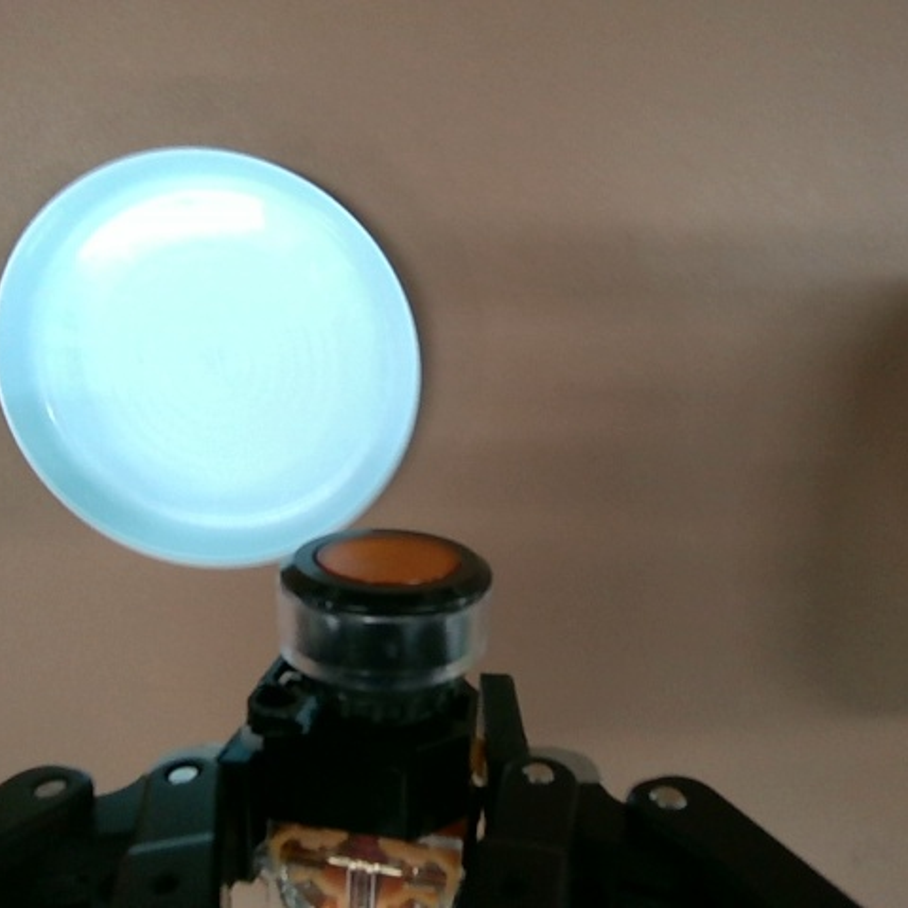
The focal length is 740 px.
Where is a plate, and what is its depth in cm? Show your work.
Position in the image: (207, 341)
Edges: (20, 447), (388, 263)
Apparent size = √((388 − 20)² + (447 − 263)²) = 411 px
Real size ≈ 18.4 cm
Depth = focal length × real size ÷ apparent size = 740 × 18.4 ÷ 411 = 33.1 cm
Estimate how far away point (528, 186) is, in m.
0.33
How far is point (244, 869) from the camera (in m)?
0.12
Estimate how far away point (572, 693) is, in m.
0.41
